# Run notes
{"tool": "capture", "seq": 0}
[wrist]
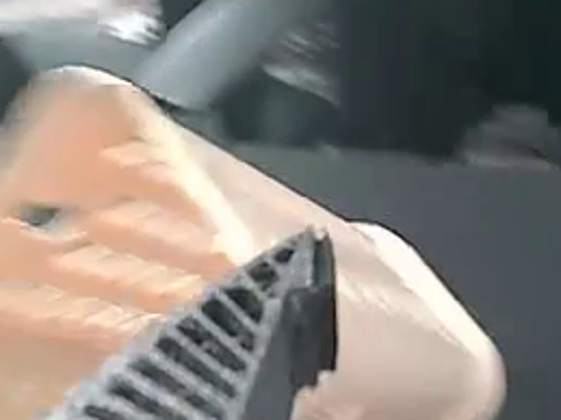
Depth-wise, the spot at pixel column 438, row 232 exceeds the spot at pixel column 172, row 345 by 34.6 centimeters.
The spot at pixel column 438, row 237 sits 45.3 centimeters from the camera.
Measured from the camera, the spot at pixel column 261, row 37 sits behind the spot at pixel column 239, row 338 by 56.8 centimeters.
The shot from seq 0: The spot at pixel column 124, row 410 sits 10.0 centimeters from the camera.
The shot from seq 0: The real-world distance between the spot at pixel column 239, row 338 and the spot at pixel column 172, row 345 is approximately 0.8 centimeters.
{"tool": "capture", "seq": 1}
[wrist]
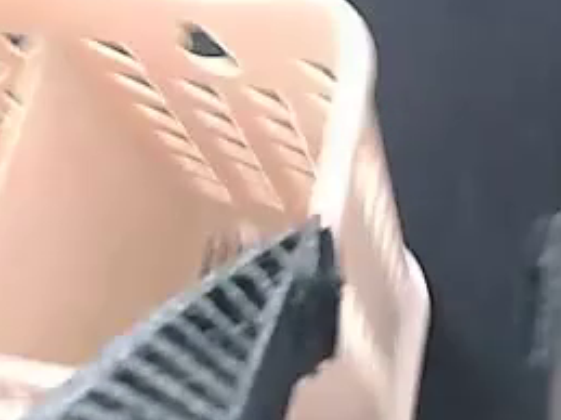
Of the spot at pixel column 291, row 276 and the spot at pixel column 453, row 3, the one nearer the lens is the spot at pixel column 291, row 276.
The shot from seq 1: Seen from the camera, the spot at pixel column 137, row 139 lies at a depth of 28.5 centimeters.
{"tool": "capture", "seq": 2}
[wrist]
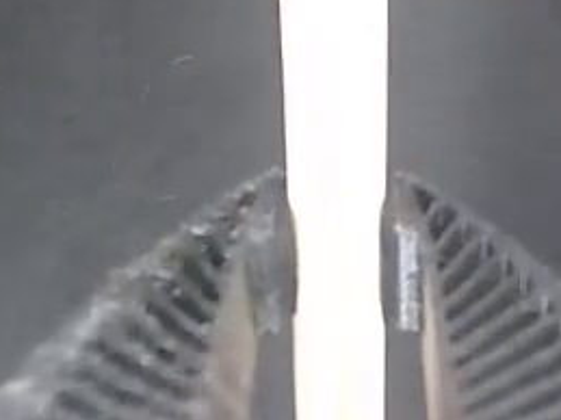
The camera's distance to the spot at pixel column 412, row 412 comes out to 20.1 centimeters.
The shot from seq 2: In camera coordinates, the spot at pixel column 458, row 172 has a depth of 19.5 centimeters.
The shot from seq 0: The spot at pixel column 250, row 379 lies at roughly 10.5 centimeters from the camera.
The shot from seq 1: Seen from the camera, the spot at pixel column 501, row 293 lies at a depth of 30.8 centimeters.
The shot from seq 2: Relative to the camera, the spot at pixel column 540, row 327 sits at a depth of 10.1 centimeters.
